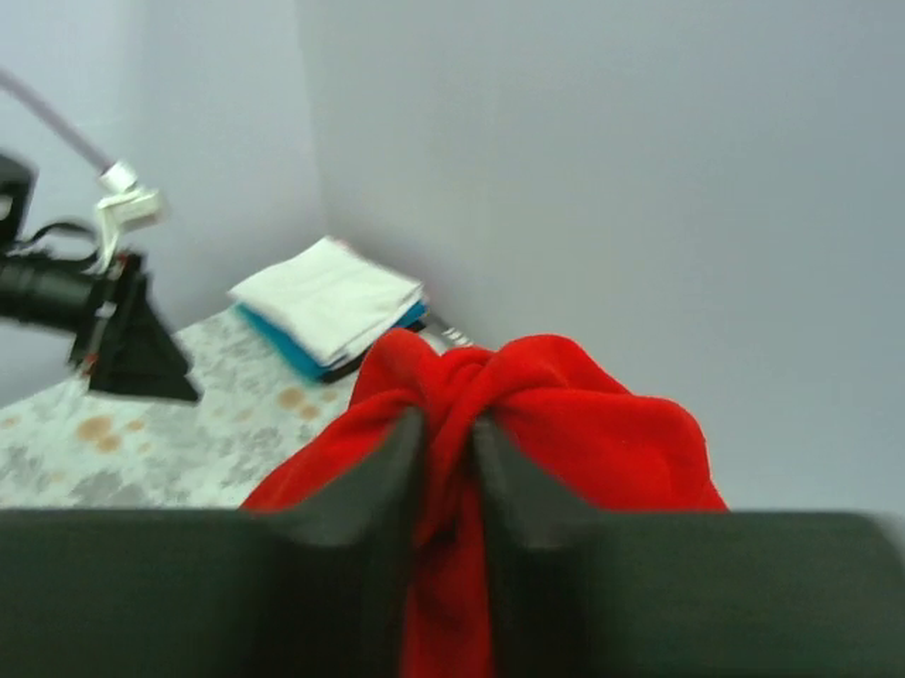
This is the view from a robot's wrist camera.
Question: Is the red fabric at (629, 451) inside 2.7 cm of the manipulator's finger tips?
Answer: no

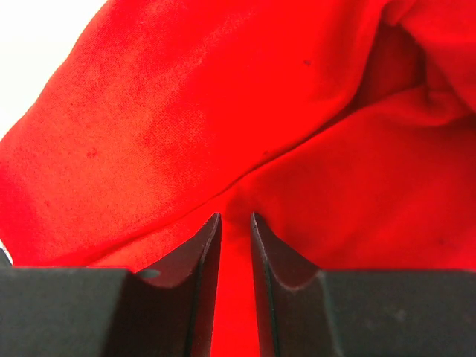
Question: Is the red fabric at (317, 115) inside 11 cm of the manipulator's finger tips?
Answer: yes

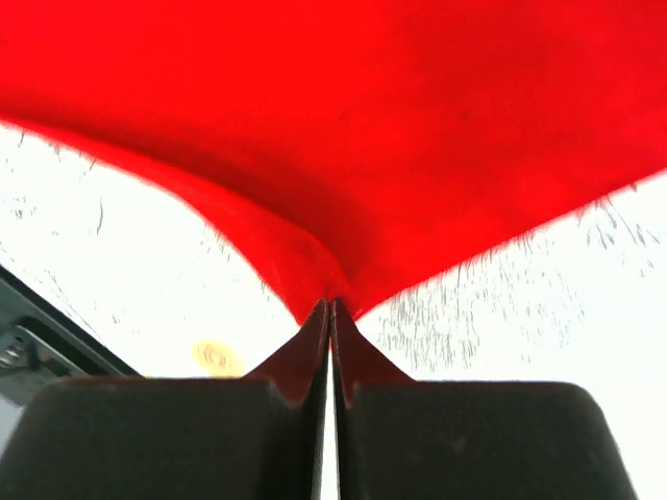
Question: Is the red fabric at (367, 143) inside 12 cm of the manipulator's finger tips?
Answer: yes

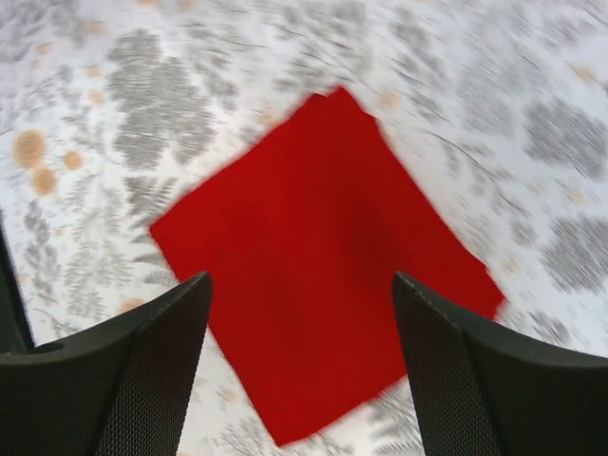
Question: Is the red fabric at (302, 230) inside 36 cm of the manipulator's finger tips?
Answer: yes

